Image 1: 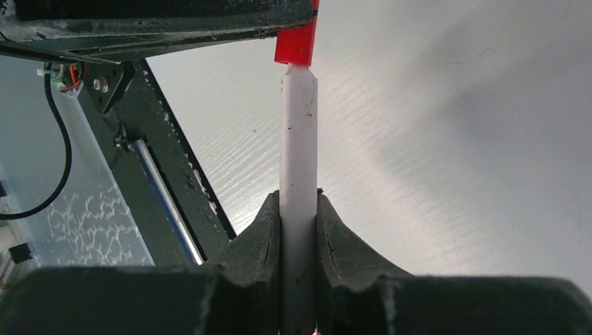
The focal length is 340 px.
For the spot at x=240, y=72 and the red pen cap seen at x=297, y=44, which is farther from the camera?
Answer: spot at x=240, y=72
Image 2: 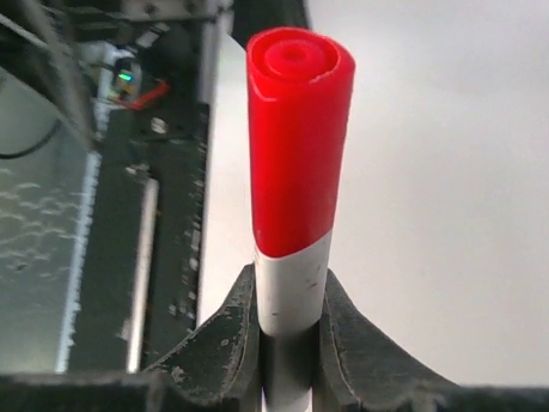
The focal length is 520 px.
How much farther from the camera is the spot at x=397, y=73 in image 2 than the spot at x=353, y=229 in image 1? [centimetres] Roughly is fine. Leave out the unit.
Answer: 32
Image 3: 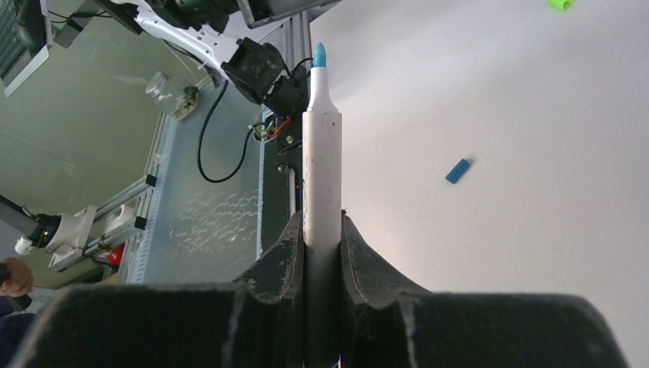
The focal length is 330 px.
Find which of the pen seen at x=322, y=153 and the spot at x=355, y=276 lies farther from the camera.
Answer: pen seen at x=322, y=153
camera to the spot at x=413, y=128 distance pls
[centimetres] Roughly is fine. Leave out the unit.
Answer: 46
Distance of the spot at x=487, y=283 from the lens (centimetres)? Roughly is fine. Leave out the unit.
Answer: 32
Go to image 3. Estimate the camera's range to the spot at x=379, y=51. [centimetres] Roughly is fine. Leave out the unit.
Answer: 57
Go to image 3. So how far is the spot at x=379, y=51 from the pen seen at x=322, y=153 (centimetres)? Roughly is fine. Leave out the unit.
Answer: 52
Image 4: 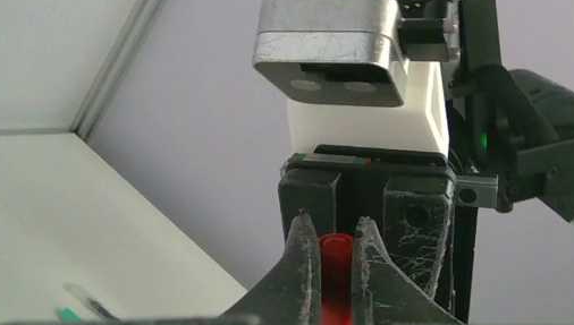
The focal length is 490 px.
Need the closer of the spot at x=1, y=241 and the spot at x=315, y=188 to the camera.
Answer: spot at x=315, y=188
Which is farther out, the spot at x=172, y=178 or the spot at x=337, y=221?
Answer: spot at x=172, y=178
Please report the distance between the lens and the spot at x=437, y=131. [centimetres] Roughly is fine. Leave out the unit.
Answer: 16
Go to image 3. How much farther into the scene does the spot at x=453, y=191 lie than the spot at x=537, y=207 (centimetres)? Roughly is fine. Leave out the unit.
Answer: 6
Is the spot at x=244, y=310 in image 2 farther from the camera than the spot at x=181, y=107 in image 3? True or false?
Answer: False
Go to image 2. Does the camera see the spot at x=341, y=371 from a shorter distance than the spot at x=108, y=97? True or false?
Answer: True
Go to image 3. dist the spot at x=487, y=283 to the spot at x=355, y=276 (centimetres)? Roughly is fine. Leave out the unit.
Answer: 29
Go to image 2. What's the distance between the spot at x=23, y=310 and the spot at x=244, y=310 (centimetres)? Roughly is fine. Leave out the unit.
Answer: 47
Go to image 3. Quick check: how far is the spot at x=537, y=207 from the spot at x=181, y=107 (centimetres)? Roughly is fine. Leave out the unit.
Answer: 87
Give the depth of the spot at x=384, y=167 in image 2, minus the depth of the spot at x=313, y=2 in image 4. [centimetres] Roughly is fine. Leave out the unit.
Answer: 35
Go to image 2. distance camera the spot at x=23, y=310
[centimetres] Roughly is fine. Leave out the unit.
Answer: 51
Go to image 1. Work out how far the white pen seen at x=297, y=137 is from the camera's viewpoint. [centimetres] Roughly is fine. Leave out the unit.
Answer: 11
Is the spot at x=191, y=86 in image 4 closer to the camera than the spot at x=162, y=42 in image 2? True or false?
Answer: False
